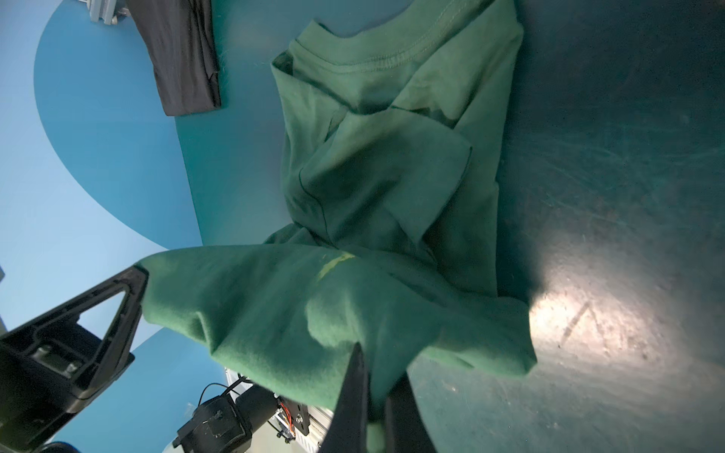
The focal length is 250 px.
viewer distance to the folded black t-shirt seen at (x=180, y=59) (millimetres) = 420
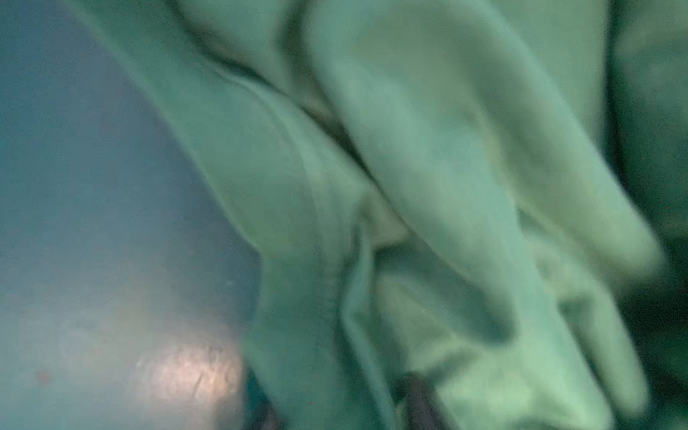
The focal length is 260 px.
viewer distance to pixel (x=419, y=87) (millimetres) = 78
